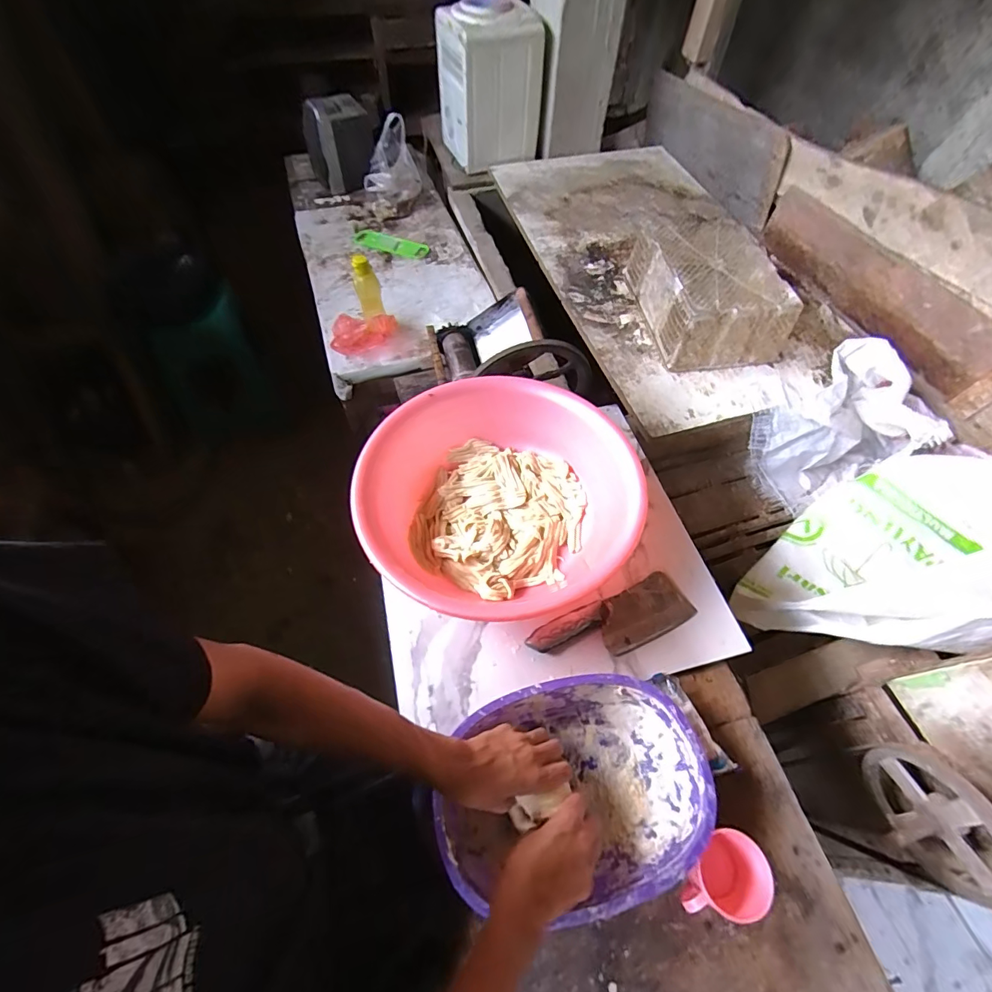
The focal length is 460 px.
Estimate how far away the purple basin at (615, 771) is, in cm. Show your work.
Edge pixels: (431, 801), (718, 801)
Actual size ≈ 34.0 cm
Size in the image = 718 - 431 = 287 px
Distance from the camera = focal length · actual size / size in the image = 460 · 34.0 / 287 = 54.5 cm
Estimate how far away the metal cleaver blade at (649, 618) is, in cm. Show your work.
Edge pixels: (603, 640), (683, 593)
Actual size ≈ 13.7 cm
Size in the image = √((683 - 603)² + (640 - 593)²) = 93 px
Distance from the camera = focal length · actual size / size in the image = 460 · 13.7 / 93 = 67.8 cm
